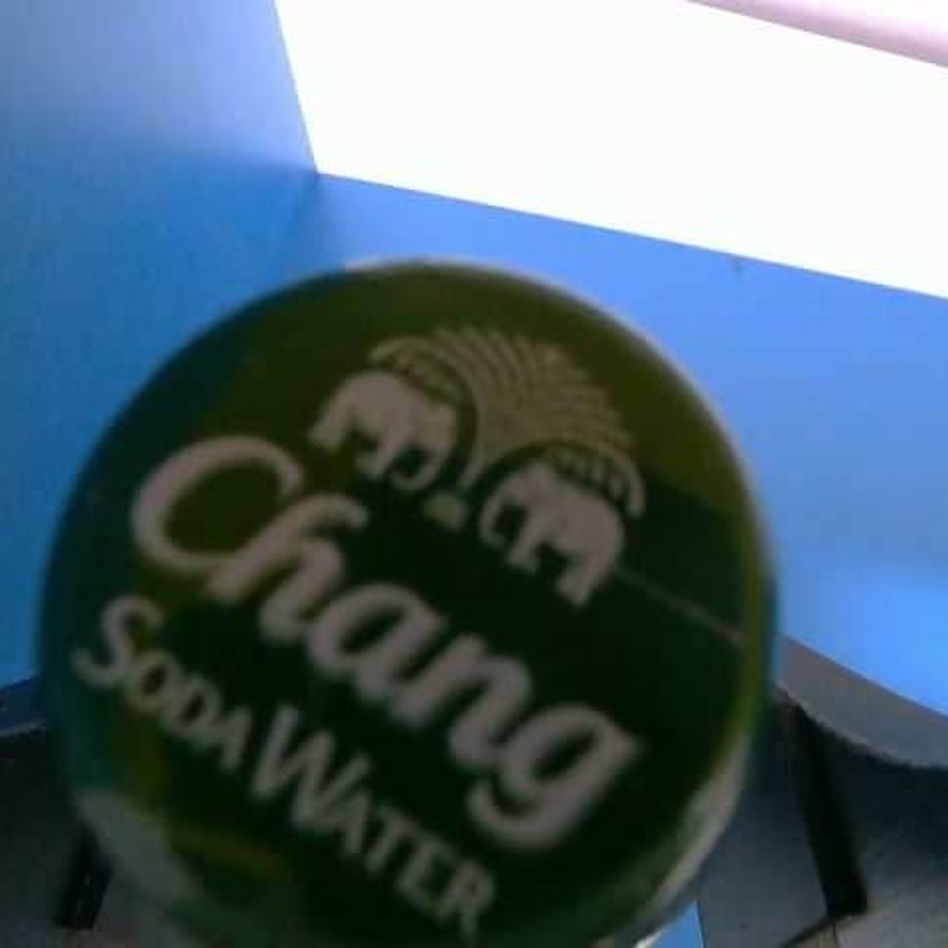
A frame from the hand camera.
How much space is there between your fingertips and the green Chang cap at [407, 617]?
Something like 0.080m.

